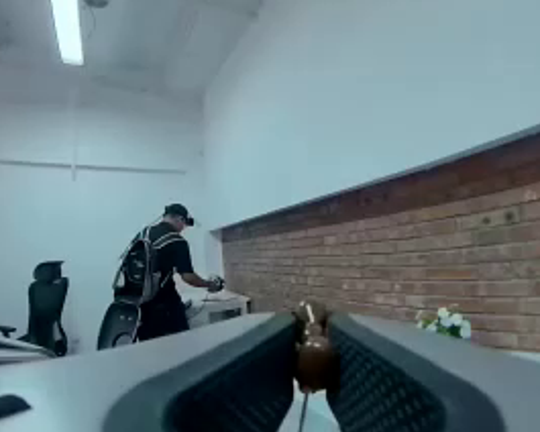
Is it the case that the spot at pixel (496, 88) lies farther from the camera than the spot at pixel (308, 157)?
no

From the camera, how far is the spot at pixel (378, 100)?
about 111.3 cm

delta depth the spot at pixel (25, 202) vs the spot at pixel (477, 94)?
about 210.8 cm

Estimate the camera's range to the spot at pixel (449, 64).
about 80.6 cm

